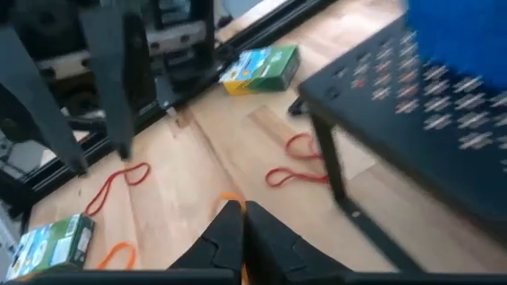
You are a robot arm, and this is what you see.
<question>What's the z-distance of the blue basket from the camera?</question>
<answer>11.1 cm</answer>
